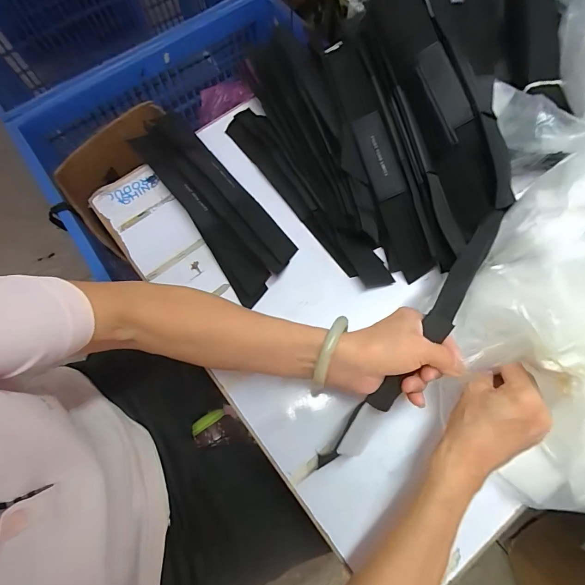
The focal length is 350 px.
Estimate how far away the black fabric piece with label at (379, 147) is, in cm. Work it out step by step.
Endpoints: (335, 44), (421, 277)
Real size ≈ 30.1 cm
Size in the image = √((421 - 335)² + (277 - 44)²) = 248 px
Depth = focal length · real size / size in the image = 350 · 30.1 / 248 = 42.5 cm
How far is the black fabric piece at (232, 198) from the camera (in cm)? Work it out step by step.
Endpoints: (158, 119), (288, 263)
Real size ≈ 26.7 cm
Size in the image = √((288 - 158)² + (263 - 119)²) = 194 px
Depth = focal length · real size / size in the image = 350 · 26.7 / 194 = 48.2 cm
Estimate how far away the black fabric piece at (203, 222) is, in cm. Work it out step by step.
Endpoints: (146, 134), (261, 297)
Real size ≈ 26.8 cm
Size in the image = √((261 - 146)² + (297 - 134)²) = 199 px
Depth = focal length · real size / size in the image = 350 · 26.8 / 199 = 47.1 cm
